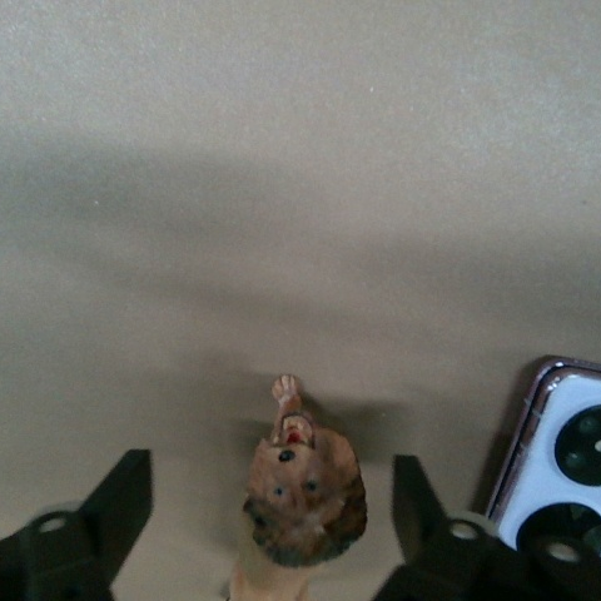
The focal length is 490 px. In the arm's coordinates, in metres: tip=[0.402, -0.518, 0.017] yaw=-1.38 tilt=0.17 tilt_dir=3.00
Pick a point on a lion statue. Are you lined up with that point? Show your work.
Lion statue: at (302, 495)
Spot straight below the gripper: (272, 489)
Error right in the picture ≈ 0.013 m
Error up in the picture ≈ 0.031 m
Picture right, in the arm's axes = (cos(yaw), sin(yaw)) = (cos(-1.38), sin(-1.38)) = (0.190, -0.982)
Picture up, in the arm's axes = (-sin(yaw), cos(yaw)) = (0.982, 0.190)
Move = error right × picture right + error up × picture up = 0.013 × (0.190, -0.982) + 0.031 × (0.982, 0.190) = (0.033, -0.007) m
New position = tip + move = (0.402, -0.518) + (0.033, -0.007) = (0.435, -0.525) m
Distance to move = √(0.033² + (-0.007)²) = 0.034 m
Lined up (within 0.02 m)? 0.034 ≥ 0.02, so no
